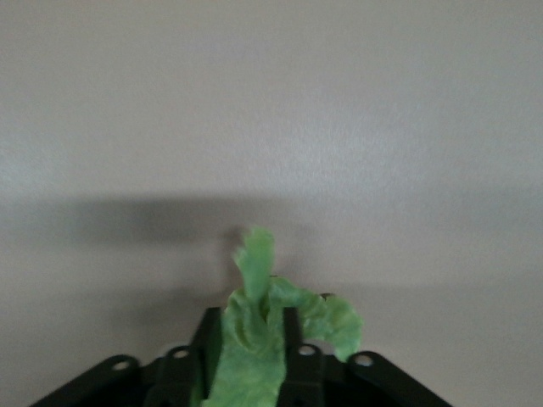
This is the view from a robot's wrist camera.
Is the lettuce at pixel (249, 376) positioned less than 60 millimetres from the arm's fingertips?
Yes.
